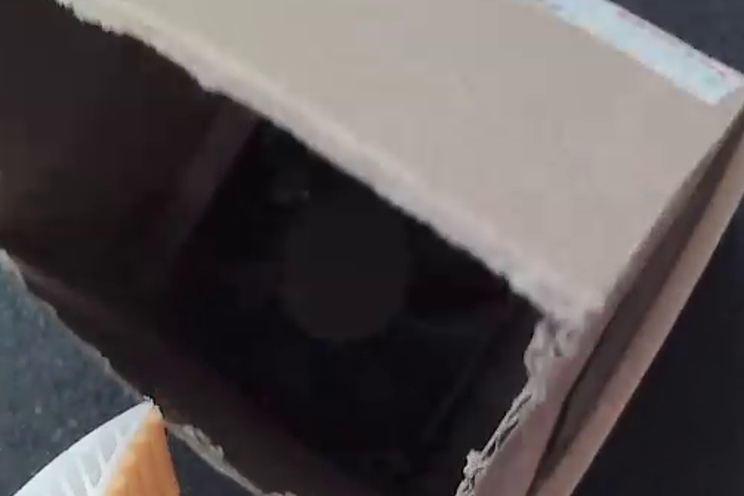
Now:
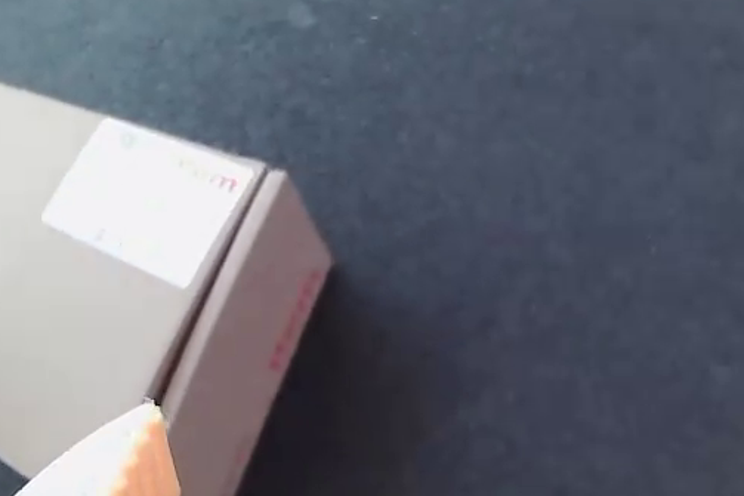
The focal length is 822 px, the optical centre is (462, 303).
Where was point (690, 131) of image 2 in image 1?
out of view
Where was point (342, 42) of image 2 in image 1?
out of view
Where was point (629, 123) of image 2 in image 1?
out of view
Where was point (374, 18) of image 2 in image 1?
out of view
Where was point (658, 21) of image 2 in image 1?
out of view
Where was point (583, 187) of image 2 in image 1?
out of view
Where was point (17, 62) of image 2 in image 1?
out of view
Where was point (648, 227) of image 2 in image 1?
out of view
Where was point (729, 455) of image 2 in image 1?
out of view
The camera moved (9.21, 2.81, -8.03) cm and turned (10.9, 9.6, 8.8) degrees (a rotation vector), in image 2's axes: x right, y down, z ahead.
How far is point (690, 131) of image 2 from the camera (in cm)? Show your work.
Same point in image 1: out of view, so can't triangulate
Depth ≈ 35.4 cm
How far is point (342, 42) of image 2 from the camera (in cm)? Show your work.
Same point in image 1: out of view, so can't triangulate
Depth ≈ 37.6 cm
